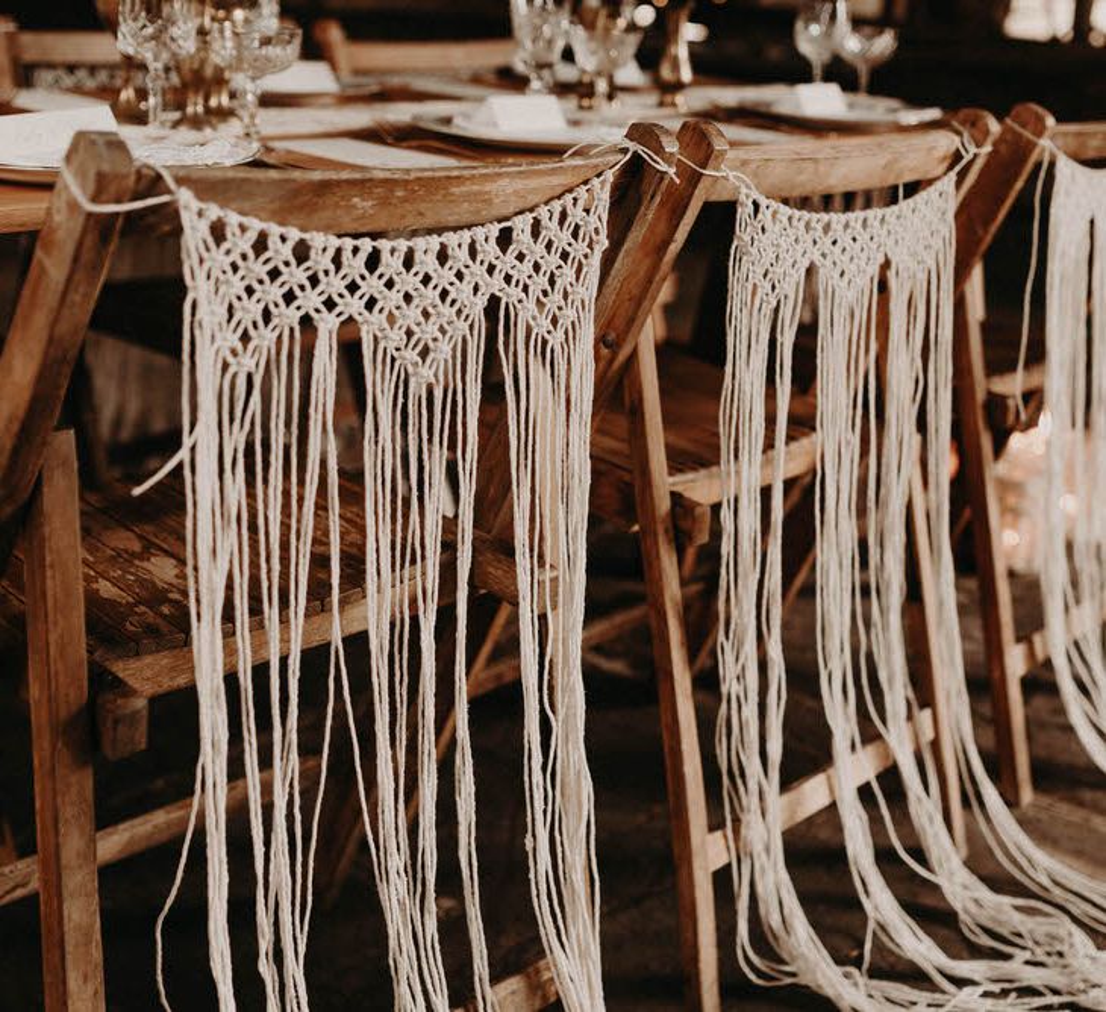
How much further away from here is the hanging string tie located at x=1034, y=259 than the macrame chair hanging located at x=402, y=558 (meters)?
0.46 meters
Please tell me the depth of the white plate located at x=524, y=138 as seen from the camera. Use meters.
2.36 meters
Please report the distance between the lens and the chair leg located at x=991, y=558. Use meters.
2.65 meters
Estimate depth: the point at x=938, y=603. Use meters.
2.64 meters
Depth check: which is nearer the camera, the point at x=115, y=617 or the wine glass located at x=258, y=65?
The point at x=115, y=617
